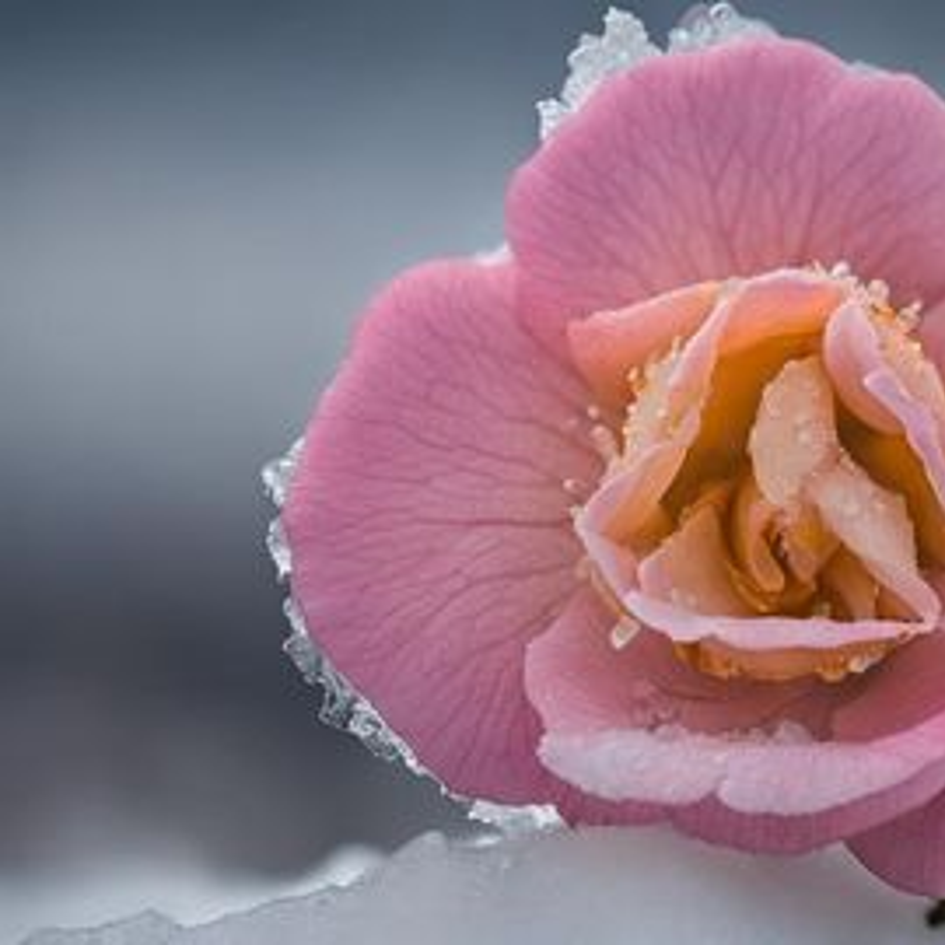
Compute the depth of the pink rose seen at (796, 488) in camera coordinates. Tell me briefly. It's 28.3 cm away.
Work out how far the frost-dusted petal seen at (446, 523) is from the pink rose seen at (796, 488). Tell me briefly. Around 2.6 cm, point to point.
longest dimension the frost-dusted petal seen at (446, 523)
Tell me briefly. I'd say 3.8 cm.
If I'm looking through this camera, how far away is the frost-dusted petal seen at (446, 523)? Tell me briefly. About 29.0 cm.
